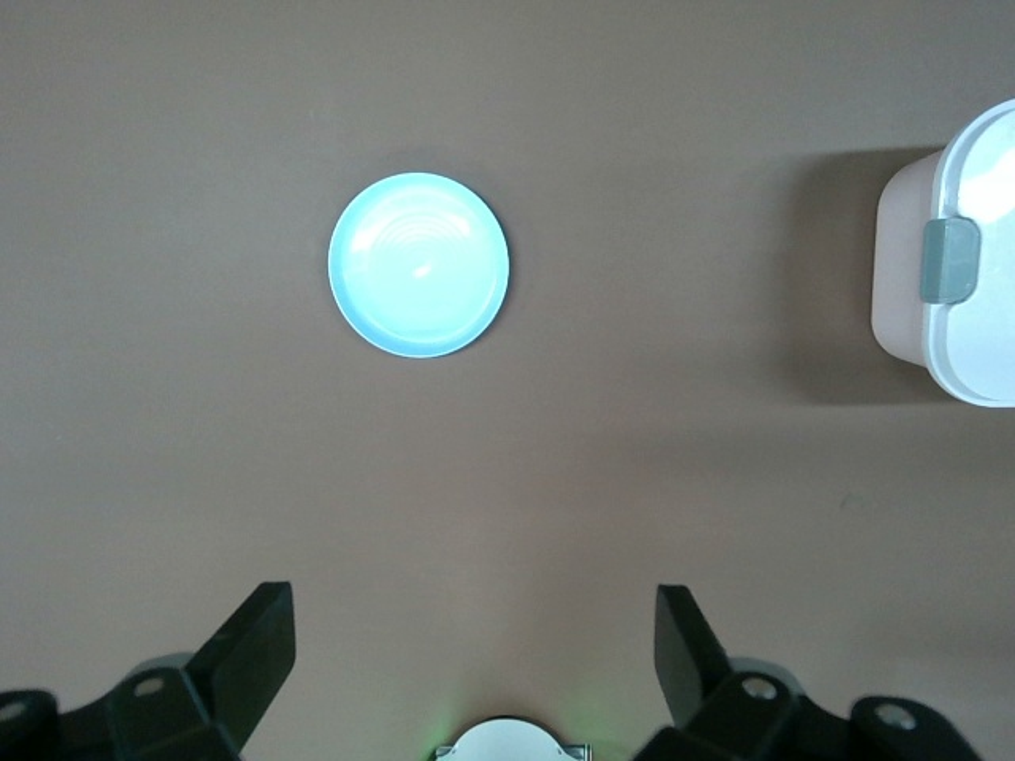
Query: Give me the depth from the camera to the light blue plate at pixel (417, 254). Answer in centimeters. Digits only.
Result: 62.5
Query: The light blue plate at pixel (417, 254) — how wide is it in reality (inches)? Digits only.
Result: 7.2
